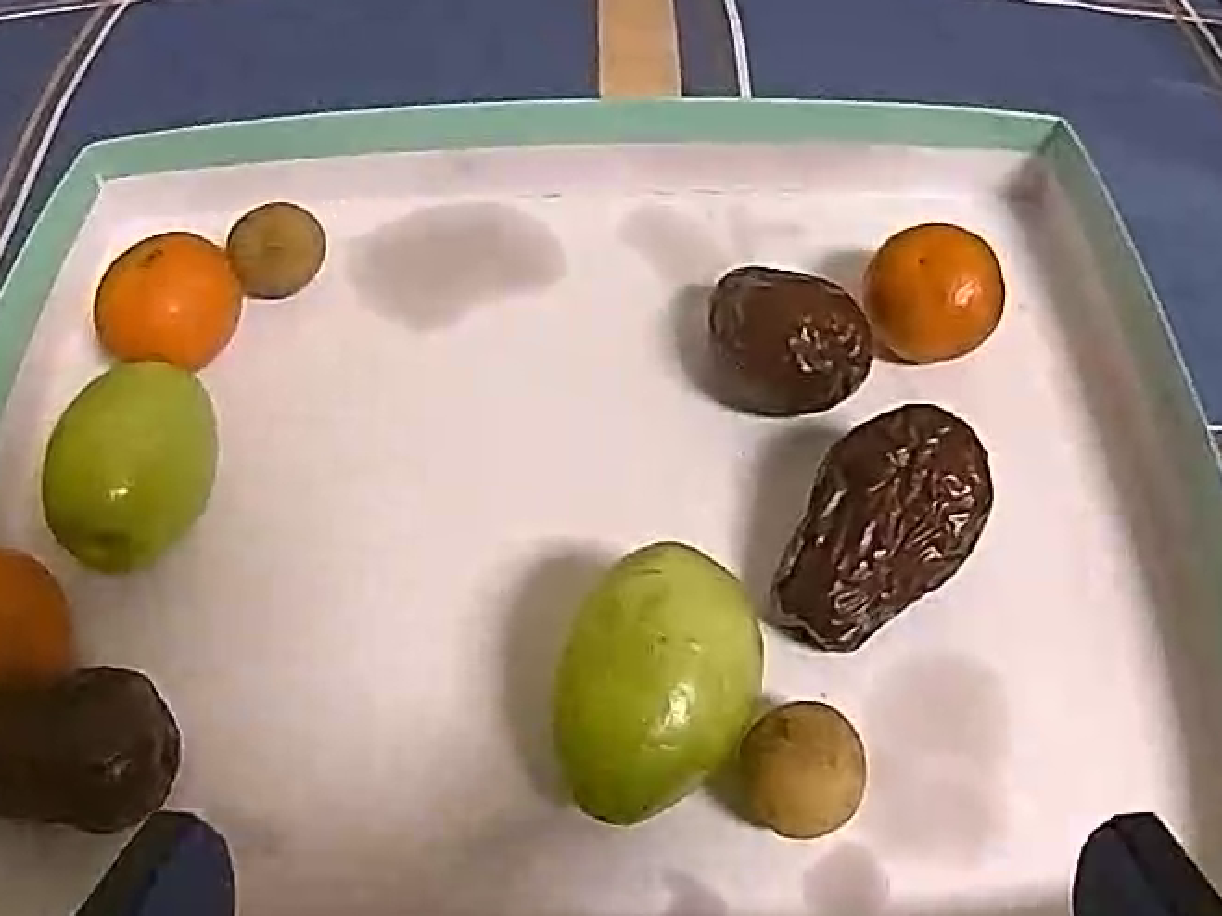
(1) If the dark wrinkled fruit @ (903, 490) were pushed to the left in the image, would it end up nearer the photo's centre?
Solution: yes
(2) If you listed the objects in the order a Hebrew reader scans a line, which comes last, the dark wrinkled fruit @ (903, 490) or the green fruit @ (666, 649)?
Solution: the green fruit
